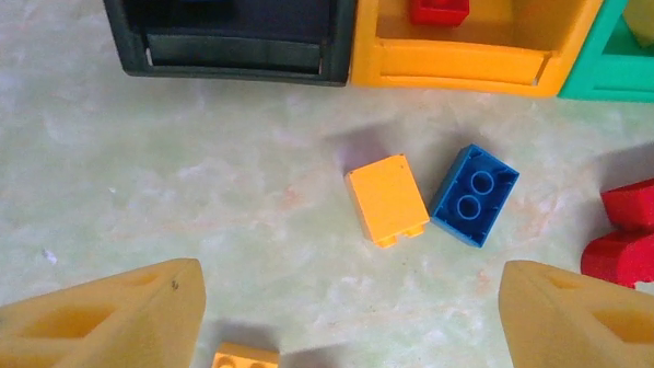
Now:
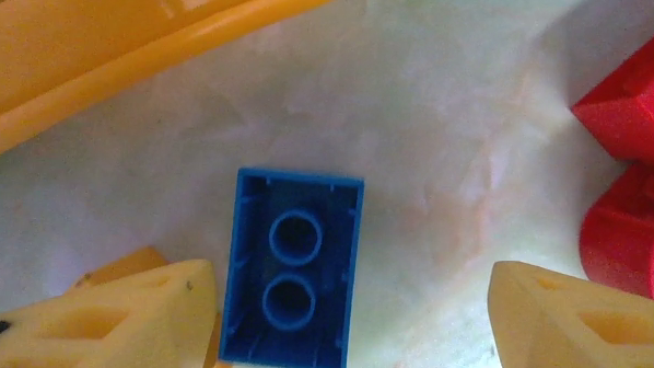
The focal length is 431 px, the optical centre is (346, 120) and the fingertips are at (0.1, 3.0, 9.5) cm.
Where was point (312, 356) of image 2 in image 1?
[469, 235]
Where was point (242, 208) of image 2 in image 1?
[466, 160]
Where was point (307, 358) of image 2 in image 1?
[467, 234]
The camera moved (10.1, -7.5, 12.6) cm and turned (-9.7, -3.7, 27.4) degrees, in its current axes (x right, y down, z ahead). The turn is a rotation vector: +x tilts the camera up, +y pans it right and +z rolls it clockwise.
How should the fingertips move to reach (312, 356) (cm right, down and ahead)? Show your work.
Match in image 1: (469, 235)
Lens distortion: small
Without the rotation = (469, 235) rotated by (9.7, 3.7, -27.4) degrees = (519, 88)
Shift in y = 88 - 356 = -268 px
Pixels from centre = 88 - 120 = -32 px
Depth = (focal length · move down - pixels from centre · move ahead) / shift = (431 · (-7.5) - (-32) · 12.6) / (-268) = (-3232.5 - (-403.2)) / (-268) = -2829.3 / (-268) = 10.6 cm
Right of the camera = (x - centre x) · depth / focal length = (312 - 346) · 10.6 / 431 = -0.8 cm
Down from the camera = (y - centre y) · depth / focal length = (356 - 120) · 10.6 / 431 = 5.8 cm
Offset = (right, down, depth) - fingertips = (-0.8, 5.8, 10.6) - (0.1, 3.0, 9.5) = (-0.9, 2.8, 1.1) cm
Between the fingers? no
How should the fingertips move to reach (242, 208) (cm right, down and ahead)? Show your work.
Match in image 1: (466, 160)
Lens distortion: small
Without the rotation = (466, 160) rotated by (9.7, 3.7, -27.4) degrees = (485, 21)
Shift in x = 485 - 242 = 243 px
Pixels from centre = 485 - 346 = 139 px
Depth = (focal length · move right - pixels from centre · move ahead) / shift = (431 · 10.1 - 139 · 12.6) / 243 = (4353.1 - 1751.4) / 243 = 2601.7 / 243 = 10.7 cm
Right of the camera = (x - centre x) · depth / focal length = (242 - 346) · 10.7 / 431 = -2.6 cm
Down from the camera = (y - centre y) · depth / focal length = (208 - 120) · 10.7 / 431 = 2.2 cm
Offset = (right, down, depth) - fingertips = (-2.6, 2.2, 10.7) - (0.1, 3.0, 9.5) = (-2.7, -0.8, 1.2) cm
Between the fingers? maybe
